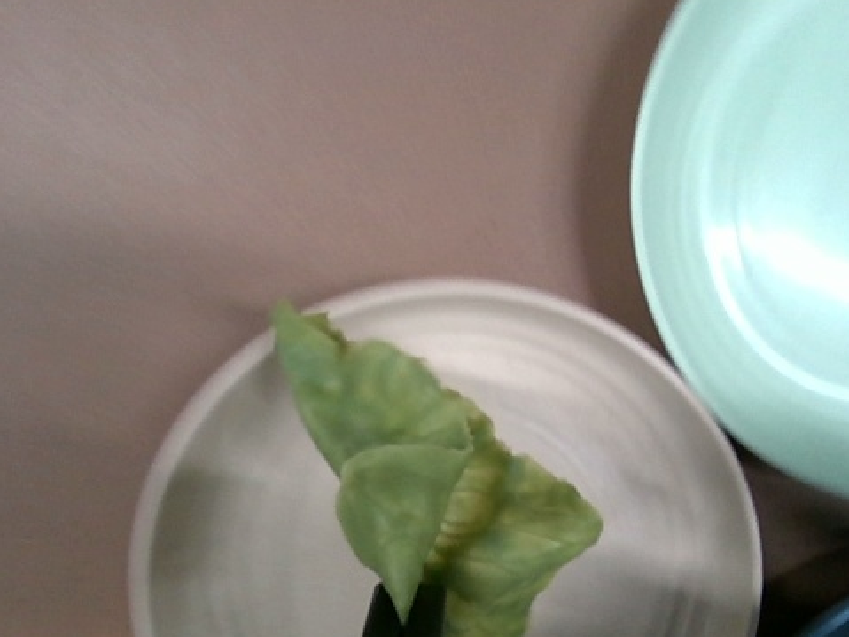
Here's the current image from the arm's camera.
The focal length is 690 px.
### Suppose the mint-green plate at (823, 164) gets flicked horizontally so it crosses the whole picture before leaving. Does it go left or right? Format: JSON
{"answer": "left"}

### Which side, right or left, should the arm veer to avoid clipping the mint-green plate at (823, 164)? Format: JSON
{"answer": "left"}

